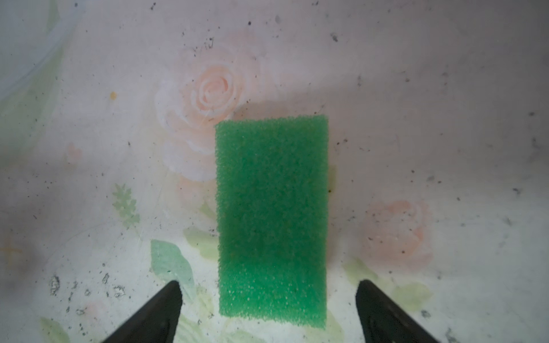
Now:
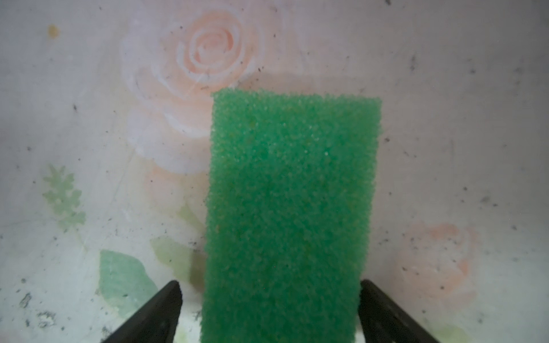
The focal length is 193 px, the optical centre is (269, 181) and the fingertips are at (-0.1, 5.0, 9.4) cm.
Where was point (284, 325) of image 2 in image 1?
[275, 279]
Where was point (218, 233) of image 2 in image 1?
[225, 218]
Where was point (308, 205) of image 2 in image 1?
[284, 194]
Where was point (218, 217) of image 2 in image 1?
[224, 207]
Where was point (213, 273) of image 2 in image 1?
[224, 246]
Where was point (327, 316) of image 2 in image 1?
[305, 271]
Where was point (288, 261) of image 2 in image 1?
[273, 234]
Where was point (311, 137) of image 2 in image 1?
[281, 146]
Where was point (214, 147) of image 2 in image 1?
[218, 161]
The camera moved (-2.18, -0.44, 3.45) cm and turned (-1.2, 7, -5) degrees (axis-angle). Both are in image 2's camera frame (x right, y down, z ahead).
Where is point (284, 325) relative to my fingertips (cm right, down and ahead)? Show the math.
Same point in image 1: (275, 279)
Lens distortion: small
Corrected for the turn = (275, 279) rotated by (1.2, -7, 5) degrees = (243, 274)
Shift in y = 274 - 325 = -51 px
Pixels from centre = 274 - 181 = 93 px
Depth = (focal length * move down - pixels from centre * move ahead) / shift = (193 * (-0.44) - 93 * 3.45) / (-51) = (-84.92 - 320.85) / (-51) = -405.77 / (-51) = 8.0 cm
Right of the camera ≈ 0.6 cm
Down from the camera ≈ 5.6 cm
From the fingertips = (right, down, depth) - fingertips = (0.6, 5.6, 8.0) - (-0.1, 5.0, 9.4) = (0.7, 0.6, -1.4) cm
Between the fingers? yes
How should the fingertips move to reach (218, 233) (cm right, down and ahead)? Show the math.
Same point in image 1: (225, 218)
Lens distortion: small
Corrected for the turn = (225, 218) rotated by (1.2, -7, 5) degrees = (197, 210)
Shift in y = 210 - 233 = -23 px
Pixels from centre = 210 - 181 = 29 px
Depth = (focal length * move down - pixels from centre * move ahead) / shift = (193 * (-0.44) - 29 * 3.45) / (-23) = (-84.92 - 100.05) / (-23) = -184.97 / (-23) = 8.0 cm
Right of the camera = (x - centre x) * depth / focal length = (218 - 269) * 8.0 / 193 = -2.1 cm
Down from the camera = (y - centre y) * depth / focal length = (233 - 181) * 8.0 / 193 = 2.2 cm
From the fingertips = (right, down, depth) - fingertips = (-2.1, 2.2, 8.0) - (-0.1, 5.0, 9.4) = (-2.0, -2.8, -1.4) cm
Between the fingers? no
